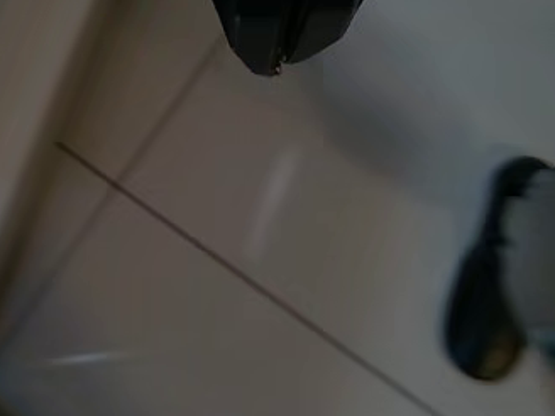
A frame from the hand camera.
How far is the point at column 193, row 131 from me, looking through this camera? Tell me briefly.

Close to 662 millimeters.

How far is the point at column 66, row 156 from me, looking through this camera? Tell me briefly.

Close to 670 millimeters.

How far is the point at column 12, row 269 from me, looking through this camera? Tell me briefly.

Close to 660 millimeters.

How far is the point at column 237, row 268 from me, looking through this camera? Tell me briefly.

Close to 642 millimeters.

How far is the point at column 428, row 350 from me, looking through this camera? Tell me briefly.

Close to 605 millimeters.

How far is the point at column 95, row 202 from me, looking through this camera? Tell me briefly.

Close to 657 millimeters.

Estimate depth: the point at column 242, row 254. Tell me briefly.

About 641 millimeters from the camera.

